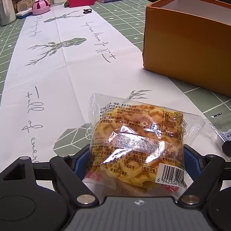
lens-to-spot at pixel 206,45 distance: 21.0 centimetres
farthest of the waffle packet seen at 138,144 and the orange box seen at 221,60: the orange box
measured depth of the spot at pixel 155,165: 11.6 centimetres
depth of the white runner seen at 62,70: 31.8 centimetres
Euclidean the waffle packet seen at 138,144–the orange box seen at 221,60: 18.6 centimetres
sensor-to-spot at pixel 211,156 distance: 9.8 centimetres
relative depth the spot at pixel 158,160 wrt the spot at pixel 11,215: 7.1 centimetres
the spot at pixel 177,60 camera depth: 25.2 centimetres
